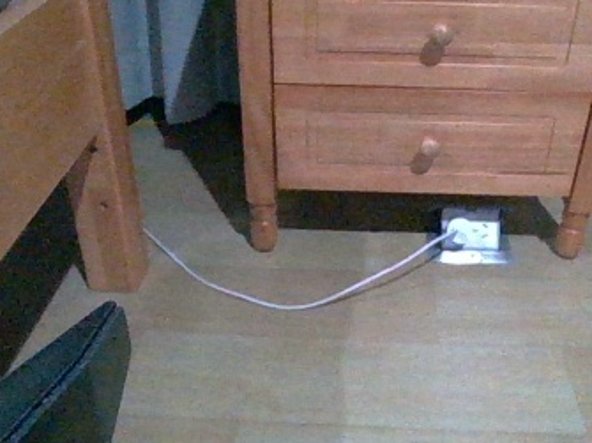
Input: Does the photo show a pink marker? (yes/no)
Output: no
